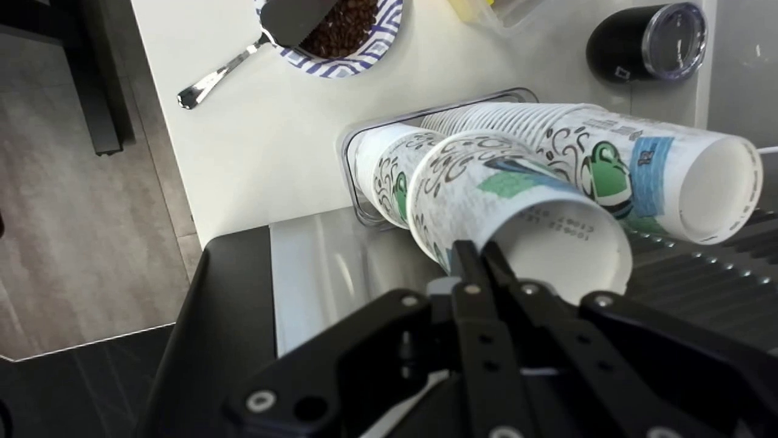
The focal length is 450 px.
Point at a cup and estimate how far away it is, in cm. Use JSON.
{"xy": [671, 175], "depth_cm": 23.9}
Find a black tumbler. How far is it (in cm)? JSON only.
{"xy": [647, 41], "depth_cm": 48.1}
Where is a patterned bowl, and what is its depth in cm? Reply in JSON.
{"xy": [338, 67], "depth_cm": 47.2}
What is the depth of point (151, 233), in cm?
132.2
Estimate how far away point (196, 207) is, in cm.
50.5
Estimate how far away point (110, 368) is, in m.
1.408
